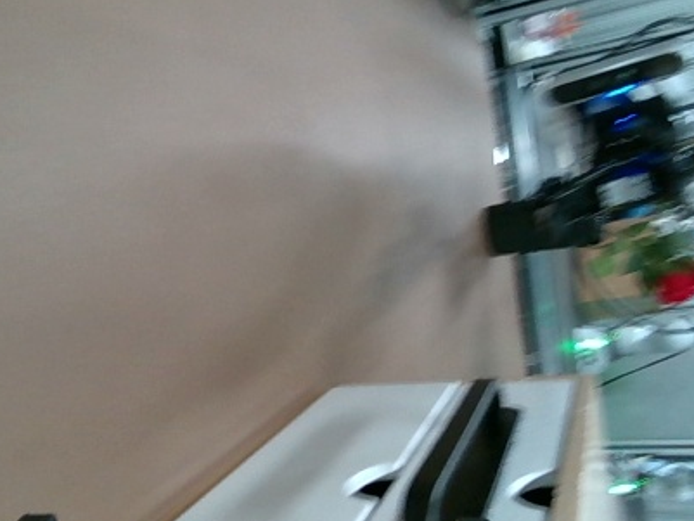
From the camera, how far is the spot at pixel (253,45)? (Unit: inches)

20.1 inches

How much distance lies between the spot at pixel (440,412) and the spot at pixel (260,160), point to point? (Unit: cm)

22.3 centimeters

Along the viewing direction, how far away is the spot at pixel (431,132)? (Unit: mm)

985 millimeters

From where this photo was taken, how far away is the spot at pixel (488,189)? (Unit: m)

1.370 meters

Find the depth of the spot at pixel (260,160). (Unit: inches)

19.7 inches

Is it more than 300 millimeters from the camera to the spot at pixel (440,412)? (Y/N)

Y

